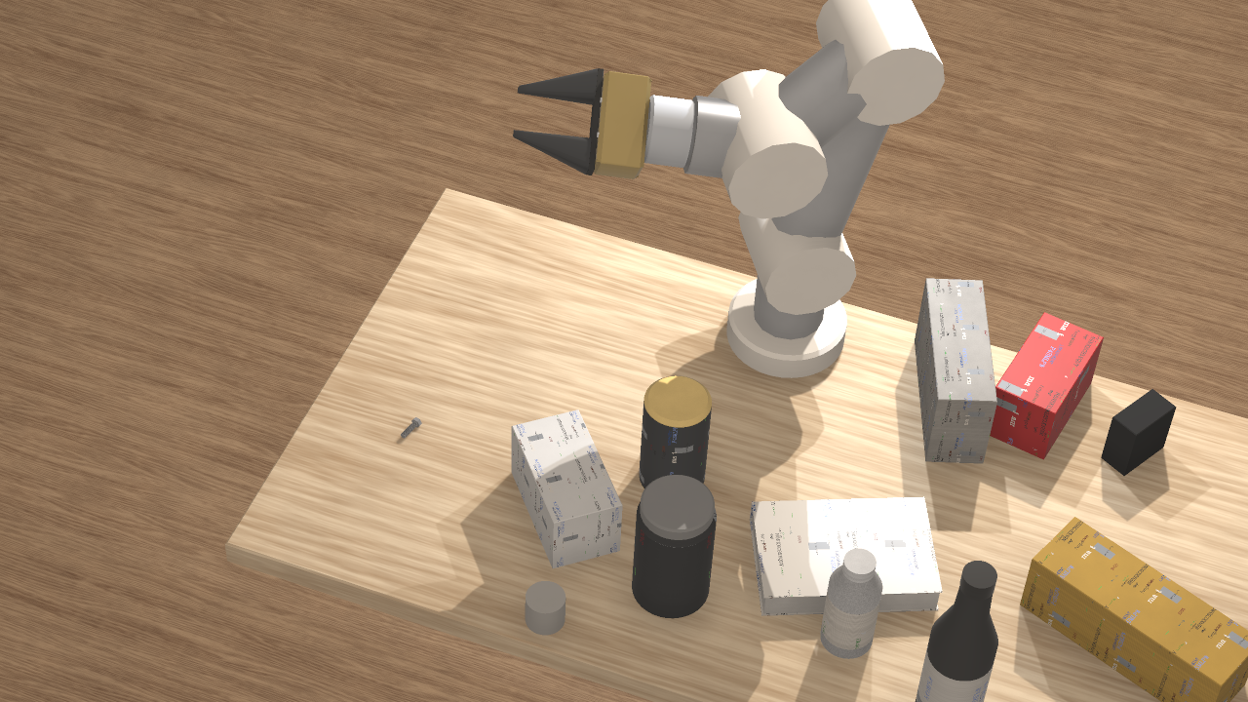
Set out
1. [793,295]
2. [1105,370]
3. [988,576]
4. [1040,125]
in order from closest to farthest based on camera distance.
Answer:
[988,576] → [793,295] → [1105,370] → [1040,125]

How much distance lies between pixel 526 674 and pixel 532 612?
80.3 cm

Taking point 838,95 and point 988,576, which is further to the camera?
point 838,95

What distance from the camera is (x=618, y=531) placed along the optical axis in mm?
2315

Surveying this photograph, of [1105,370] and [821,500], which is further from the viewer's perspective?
[1105,370]

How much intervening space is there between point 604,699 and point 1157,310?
1.070m

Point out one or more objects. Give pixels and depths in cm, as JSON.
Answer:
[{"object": "can", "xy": [675, 429], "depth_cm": 229.7}, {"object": "cylinder", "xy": [545, 607], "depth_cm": 224.7}]

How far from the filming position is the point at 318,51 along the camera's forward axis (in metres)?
3.829

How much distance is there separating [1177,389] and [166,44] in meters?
1.669

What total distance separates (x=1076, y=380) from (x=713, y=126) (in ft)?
1.618

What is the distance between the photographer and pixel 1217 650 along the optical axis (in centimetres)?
219.4

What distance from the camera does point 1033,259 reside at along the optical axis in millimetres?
3570

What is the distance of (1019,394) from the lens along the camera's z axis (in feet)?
7.875

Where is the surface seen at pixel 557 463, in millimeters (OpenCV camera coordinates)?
(-65, 109, 2317)

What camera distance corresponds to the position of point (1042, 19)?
12.957ft

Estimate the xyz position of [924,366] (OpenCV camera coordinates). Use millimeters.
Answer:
(309, 16, 2460)

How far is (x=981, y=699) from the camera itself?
7.053ft

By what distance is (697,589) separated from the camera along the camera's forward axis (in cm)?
225.9
